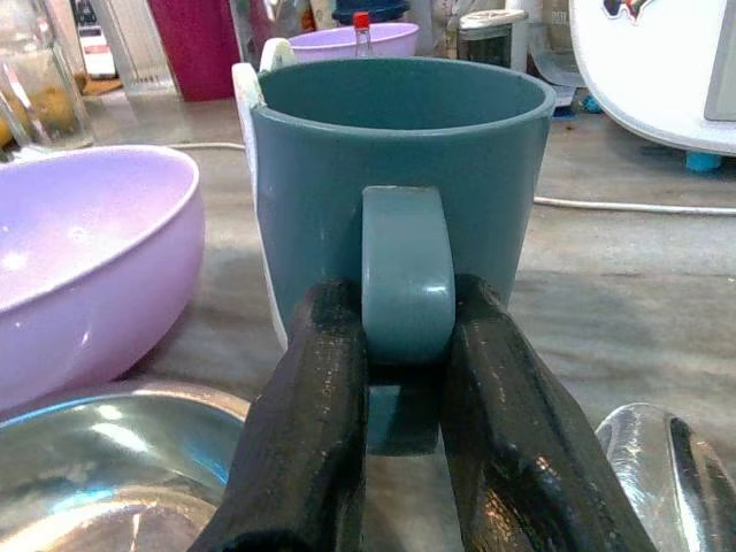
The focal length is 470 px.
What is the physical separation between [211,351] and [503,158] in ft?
0.417

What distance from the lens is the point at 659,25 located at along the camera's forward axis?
25.2 cm

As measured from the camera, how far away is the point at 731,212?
20.7cm

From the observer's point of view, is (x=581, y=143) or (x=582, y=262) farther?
(x=581, y=143)

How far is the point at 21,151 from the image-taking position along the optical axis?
406 mm

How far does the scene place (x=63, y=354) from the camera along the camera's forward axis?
0.437ft

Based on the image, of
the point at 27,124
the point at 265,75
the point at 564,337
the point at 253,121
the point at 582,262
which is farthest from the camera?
the point at 27,124

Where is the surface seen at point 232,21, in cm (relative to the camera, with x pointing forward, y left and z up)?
(56.4, 16.5, 30.0)

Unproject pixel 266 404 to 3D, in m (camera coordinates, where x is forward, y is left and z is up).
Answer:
(0.061, 0.013, -0.018)

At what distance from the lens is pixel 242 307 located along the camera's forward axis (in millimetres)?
193

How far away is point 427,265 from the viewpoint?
0.076 m

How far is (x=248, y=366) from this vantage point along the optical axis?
0.538 ft

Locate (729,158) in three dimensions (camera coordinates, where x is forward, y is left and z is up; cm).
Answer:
(25.0, -19.6, 5.9)

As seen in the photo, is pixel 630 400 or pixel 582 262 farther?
pixel 582 262

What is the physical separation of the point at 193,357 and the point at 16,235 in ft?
0.363

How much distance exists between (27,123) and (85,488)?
0.423 m

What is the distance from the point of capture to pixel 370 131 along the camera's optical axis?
0.089 metres

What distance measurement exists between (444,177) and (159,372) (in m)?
0.131

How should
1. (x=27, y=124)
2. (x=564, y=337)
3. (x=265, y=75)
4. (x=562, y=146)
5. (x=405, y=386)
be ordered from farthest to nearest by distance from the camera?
(x=27, y=124)
(x=562, y=146)
(x=564, y=337)
(x=265, y=75)
(x=405, y=386)

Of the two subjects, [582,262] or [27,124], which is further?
[27,124]

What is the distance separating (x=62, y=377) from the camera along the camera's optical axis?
0.136 meters
